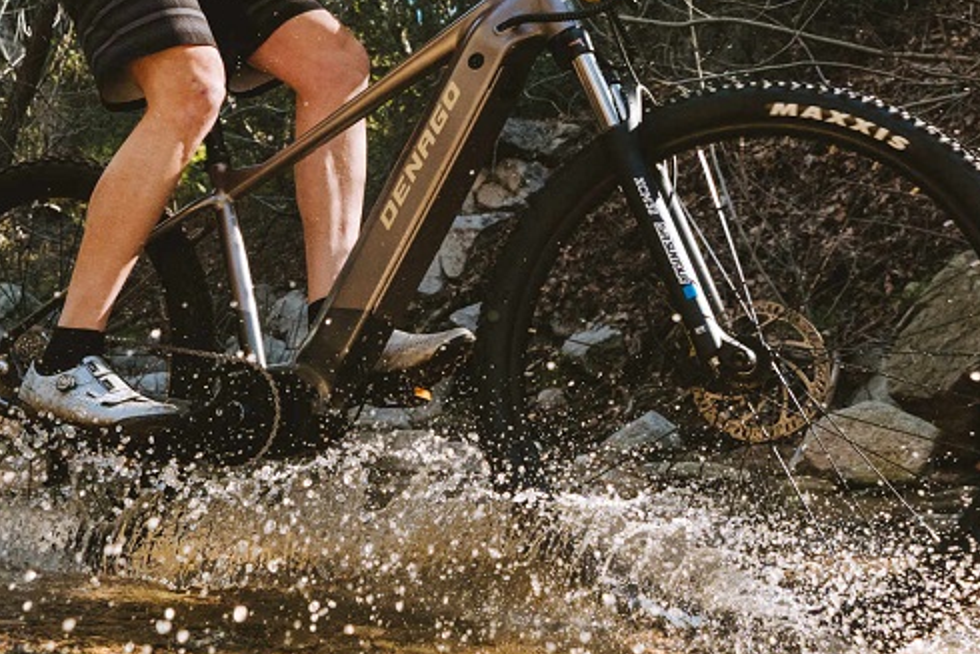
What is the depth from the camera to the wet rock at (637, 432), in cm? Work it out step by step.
Edge pixels: (602, 442), (679, 436)
Real size across the view: about 17.4 cm
Size in pixels = sqrt((679 - 602)^2 + (442 - 436)^2) = 77 px
Focal length: about 1360 px
Distance = focal length * real size / size in pixels = 1360 * 17.4 / 77 = 307.3 cm
